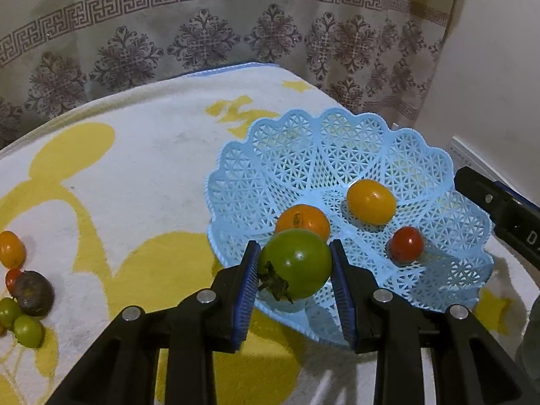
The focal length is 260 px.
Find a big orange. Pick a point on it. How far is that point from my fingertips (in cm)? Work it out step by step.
Where the fingertips would meet: pixel (293, 249), depth ≈ 13.1 cm
Big orange: pixel (302, 216), depth ≈ 17.5 cm
Forward = object depth - fingertip depth = 17.5 - 13.1 = 4.4 cm
Right of the fingertips ≈ 0.6 cm
Down from the fingertips ≈ -1.2 cm
Distance = sqrt(forward^2 + right^2 + down^2) = sqrt(4.4^2 + 0.6^2 + (-1.2)^2) = 4.6 cm
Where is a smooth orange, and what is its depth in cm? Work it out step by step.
Position in the image: (372, 203)
Edge pixels: (360, 219), (382, 184)
Size in pixels = sqrt((382 - 360)^2 + (219 - 184)^2) = 41 px
True size ≈ 3.3 cm
Distance = focal length * true size / size in pixels = 260 * 3.3 / 41 = 20.9 cm
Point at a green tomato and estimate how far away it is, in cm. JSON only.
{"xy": [296, 259], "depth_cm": 10.0}
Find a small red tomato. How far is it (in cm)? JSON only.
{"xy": [406, 242], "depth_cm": 17.9}
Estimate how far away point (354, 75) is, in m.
0.576
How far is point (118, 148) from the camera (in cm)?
25.6
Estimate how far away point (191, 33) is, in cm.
39.7
